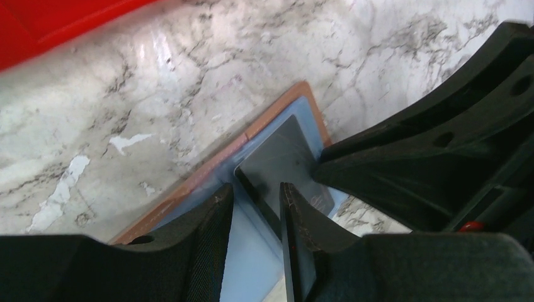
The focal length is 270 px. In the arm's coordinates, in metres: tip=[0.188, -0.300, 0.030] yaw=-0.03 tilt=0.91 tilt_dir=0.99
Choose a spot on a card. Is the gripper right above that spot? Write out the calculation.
Card: at (283, 157)
Spot straight below the gripper: (240, 182)
Gap right in the image ≈ 0.031 m
Gap up in the image ≈ 0.013 m
Image right, in the arm's axes = (cos(yaw), sin(yaw)) = (cos(-0.03), sin(-0.03)) = (1.000, -0.030)
Image up, in the arm's axes = (-sin(yaw), cos(yaw)) = (0.030, 1.000)
Move = gap right × image right + gap up × image up = 0.031 × (1.000, -0.030) + 0.013 × (0.030, 1.000) = (0.031, 0.012) m
Goal = tip + move = (0.188, -0.300) + (0.031, 0.012) = (0.219, -0.288) m
Length of the move = √(0.031² + 0.012²) = 0.033 m
Lined up (within 0.02 m)? 0.033 ≥ 0.02, so no
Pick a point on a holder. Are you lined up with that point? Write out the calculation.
Holder: at (249, 258)
Spot straight below the gripper: (240, 182)
Gap right in the image ≈ 0.005 m
Gap up in the image ≈ -0.050 m
Image right, in the arm's axes = (cos(yaw), sin(yaw)) = (cos(-0.03), sin(-0.03)) = (1.000, -0.030)
Image up, in the arm's axes = (-sin(yaw), cos(yaw)) = (0.030, 1.000)
Move = gap right × image right + gap up × image up = 0.005 × (1.000, -0.030) + (-0.050) × (0.030, 1.000) = (0.004, -0.050) m
Goal = tip + move = (0.188, -0.300) + (0.004, -0.050) = (0.192, -0.350) m
Length of the move = √(0.004² + (-0.050)²) = 0.050 m
Lined up (within 0.02 m)? 0.050 ≥ 0.02, so no
